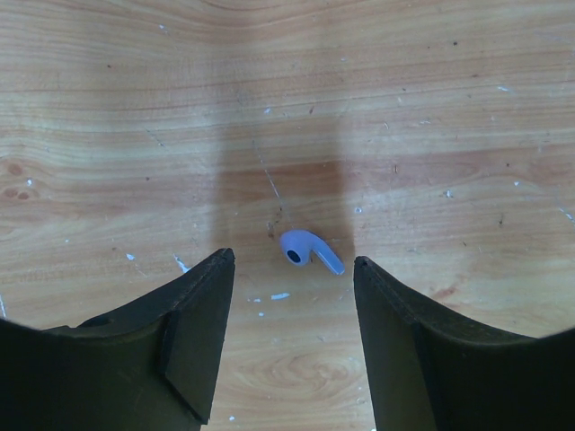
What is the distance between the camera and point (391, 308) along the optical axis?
9.0 cm

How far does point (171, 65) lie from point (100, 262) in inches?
3.64

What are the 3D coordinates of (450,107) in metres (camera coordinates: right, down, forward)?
(0.063, -0.045, 0.140)

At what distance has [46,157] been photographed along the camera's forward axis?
144mm

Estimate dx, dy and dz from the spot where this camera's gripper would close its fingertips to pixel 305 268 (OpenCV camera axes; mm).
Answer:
(7, 4, 12)

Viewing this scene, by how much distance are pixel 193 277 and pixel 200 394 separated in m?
0.035

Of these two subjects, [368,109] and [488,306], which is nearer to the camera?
[368,109]

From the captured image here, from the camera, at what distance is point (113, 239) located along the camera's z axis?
0.509 feet

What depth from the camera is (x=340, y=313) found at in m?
0.168

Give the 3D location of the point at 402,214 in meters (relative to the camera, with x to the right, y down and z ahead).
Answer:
(0.048, -0.002, 0.154)

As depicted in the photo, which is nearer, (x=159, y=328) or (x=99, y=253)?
(x=159, y=328)

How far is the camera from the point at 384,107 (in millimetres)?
140

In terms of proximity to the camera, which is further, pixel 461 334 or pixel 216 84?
pixel 216 84

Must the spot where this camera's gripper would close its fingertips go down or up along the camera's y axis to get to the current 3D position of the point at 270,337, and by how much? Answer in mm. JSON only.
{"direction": "down", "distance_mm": 39}

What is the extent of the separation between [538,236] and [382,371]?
0.110 meters

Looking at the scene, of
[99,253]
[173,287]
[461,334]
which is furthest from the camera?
[99,253]

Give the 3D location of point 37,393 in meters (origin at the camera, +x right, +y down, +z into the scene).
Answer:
(-0.032, 0.022, 0.043)

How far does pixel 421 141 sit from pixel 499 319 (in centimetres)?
9.8

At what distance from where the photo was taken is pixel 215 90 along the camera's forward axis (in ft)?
0.451

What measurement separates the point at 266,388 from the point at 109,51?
0.554 feet

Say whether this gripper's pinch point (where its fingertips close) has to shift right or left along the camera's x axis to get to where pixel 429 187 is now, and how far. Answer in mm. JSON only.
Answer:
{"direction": "right", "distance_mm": 59}

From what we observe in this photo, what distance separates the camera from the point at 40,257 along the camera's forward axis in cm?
15.7

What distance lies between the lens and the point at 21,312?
0.166 m

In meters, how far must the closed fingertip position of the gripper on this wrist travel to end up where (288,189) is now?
0.031

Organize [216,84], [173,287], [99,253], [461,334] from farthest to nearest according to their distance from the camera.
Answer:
1. [99,253]
2. [216,84]
3. [173,287]
4. [461,334]

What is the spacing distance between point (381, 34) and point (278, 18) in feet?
0.129

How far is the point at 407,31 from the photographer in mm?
132
